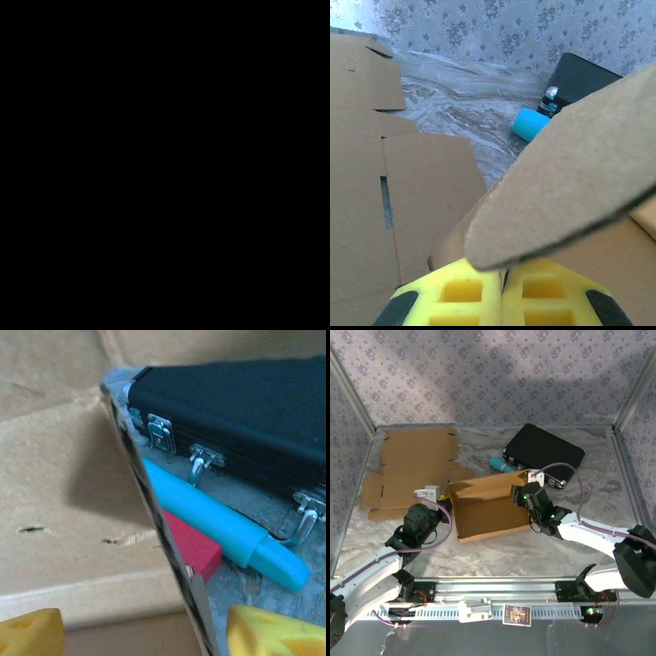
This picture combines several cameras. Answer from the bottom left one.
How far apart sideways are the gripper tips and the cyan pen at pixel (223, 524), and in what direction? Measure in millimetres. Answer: 58 millimetres to the right
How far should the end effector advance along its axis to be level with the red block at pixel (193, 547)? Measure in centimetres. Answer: 11.2 centimetres
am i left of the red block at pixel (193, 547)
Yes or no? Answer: yes
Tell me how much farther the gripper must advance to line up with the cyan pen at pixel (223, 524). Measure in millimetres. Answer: 121 millimetres
